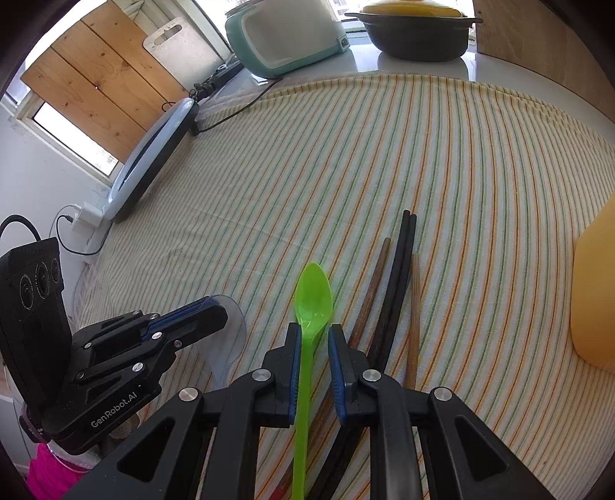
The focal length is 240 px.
- The surface at (393, 300) vs the surface at (263, 344): is the first one nearer the camera?
A: Yes
B: No
- A: Yes
- The surface at (308, 70) vs the green plastic spoon seen at (312, 298): is the first one nearer the camera?
A: No
B: Yes
- A: No
- The surface at (302, 195) vs the surface at (310, 73): is the first one nearer the camera?
A: Yes
B: No
- A: Yes
- The surface at (459, 333) vs the surface at (221, 262): is the first one nearer the camera?
A: No
B: Yes
- B: Yes
- Calculate the distance from the surface at (221, 262) to the green plastic spoon seen at (312, 298).
A: 13 centimetres
B: 9 centimetres
- B: 9 centimetres
- Length of the straight line joining the surface at (310, 73) and the surface at (302, 195)?
A: 24 centimetres
B: 36 centimetres
C: 52 centimetres
- A: 24 centimetres
- If you stretched a string from the surface at (263, 344) straight to the surface at (393, 300), how long would it be?
A: 4 centimetres
B: 8 centimetres
- B: 8 centimetres
